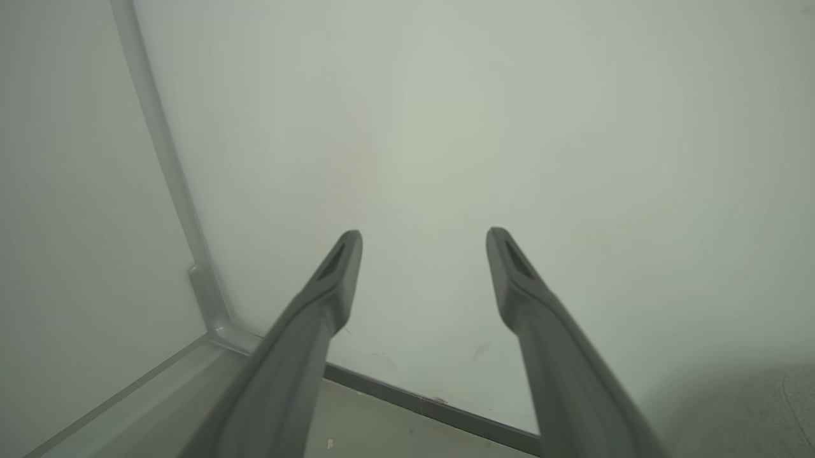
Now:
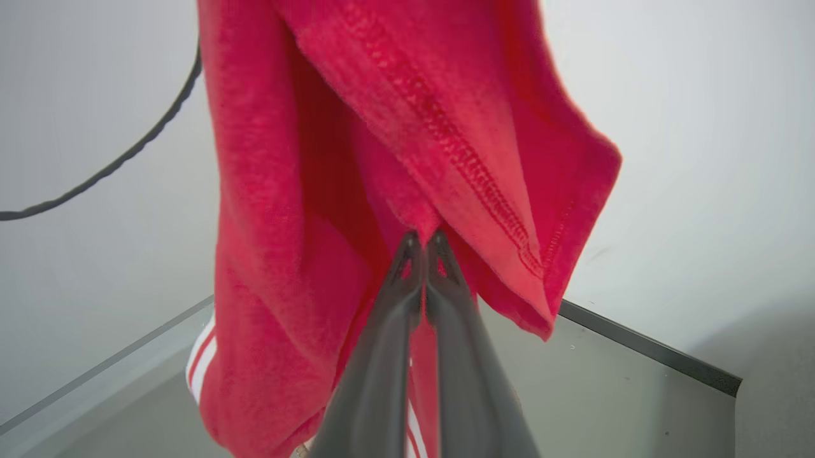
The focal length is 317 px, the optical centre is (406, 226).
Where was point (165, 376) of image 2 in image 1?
out of view
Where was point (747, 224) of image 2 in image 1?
[565, 279]
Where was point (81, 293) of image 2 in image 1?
out of view
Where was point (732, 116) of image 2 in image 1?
[520, 171]
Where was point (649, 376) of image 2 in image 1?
out of view
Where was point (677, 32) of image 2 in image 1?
[450, 93]
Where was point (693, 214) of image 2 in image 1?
hidden
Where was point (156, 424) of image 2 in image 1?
out of view
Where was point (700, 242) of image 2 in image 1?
hidden
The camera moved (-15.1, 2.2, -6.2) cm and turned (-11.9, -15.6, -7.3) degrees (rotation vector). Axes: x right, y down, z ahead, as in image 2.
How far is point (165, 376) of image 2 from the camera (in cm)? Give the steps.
Match in image 1: out of view, so can't triangulate
Depth ≈ 55.3 cm
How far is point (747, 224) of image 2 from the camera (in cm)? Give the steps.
Match in image 1: (565, 279)
Lens distortion: too large to triangulate
Depth ≈ 37.9 cm
